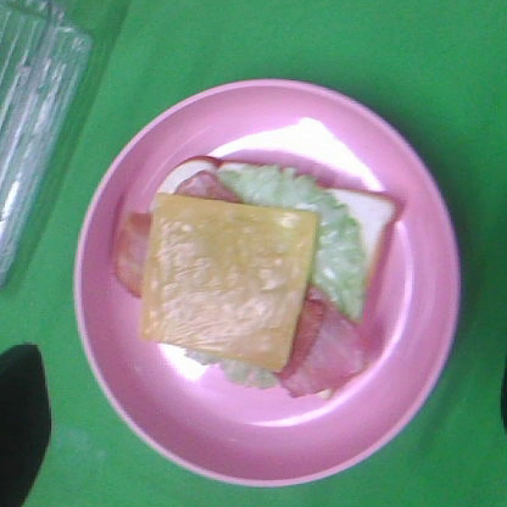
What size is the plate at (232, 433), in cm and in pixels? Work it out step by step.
Real size ≈ 20.9 cm
Edge pixels: (266, 79), (266, 485)
Size in the image = 485 - 79 = 406 px
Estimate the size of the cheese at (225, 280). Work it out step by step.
Real size ≈ 8.5 cm
Edge pixels: (144, 268), (304, 293)
Size in the image = √((304 - 144)² + (293 - 268)²) = 162 px
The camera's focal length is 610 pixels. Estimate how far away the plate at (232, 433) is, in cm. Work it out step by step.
Depth = focal length · real size / size in the image = 610 · 20.9 / 406 = 31.4 cm
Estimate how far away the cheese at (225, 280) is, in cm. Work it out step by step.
Depth = focal length · real size / size in the image = 610 · 8.5 / 162 = 32.0 cm
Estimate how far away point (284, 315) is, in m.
0.306
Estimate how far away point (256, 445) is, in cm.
33.0
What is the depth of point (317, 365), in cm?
30.7
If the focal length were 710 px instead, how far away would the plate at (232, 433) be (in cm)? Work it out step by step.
Depth = focal length · real size / size in the image = 710 · 20.9 / 406 = 36.5 cm
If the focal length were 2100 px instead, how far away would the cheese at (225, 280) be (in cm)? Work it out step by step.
Depth = focal length · real size / size in the image = 2100 · 8.5 / 162 = 110.2 cm
